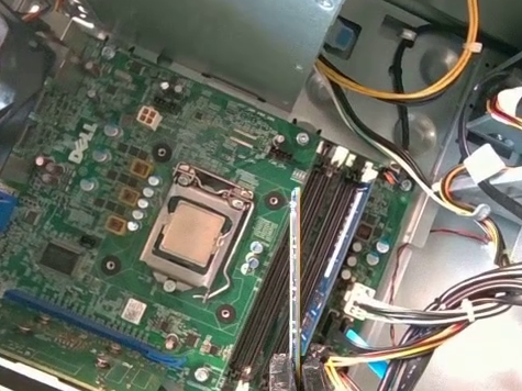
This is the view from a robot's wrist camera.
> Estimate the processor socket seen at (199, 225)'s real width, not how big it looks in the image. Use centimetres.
4.8
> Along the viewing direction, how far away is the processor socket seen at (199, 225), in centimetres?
26.4
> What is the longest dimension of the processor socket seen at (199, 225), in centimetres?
6.8
